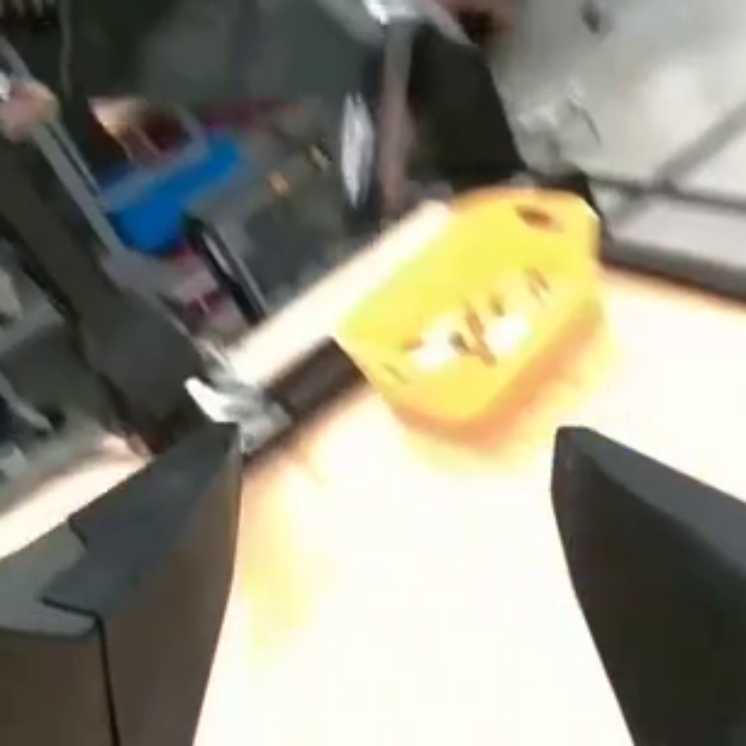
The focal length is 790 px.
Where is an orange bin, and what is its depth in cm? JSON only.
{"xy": [481, 315], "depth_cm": 68.5}
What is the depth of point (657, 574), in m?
0.078
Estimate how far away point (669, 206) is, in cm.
227.6
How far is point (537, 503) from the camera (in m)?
0.499
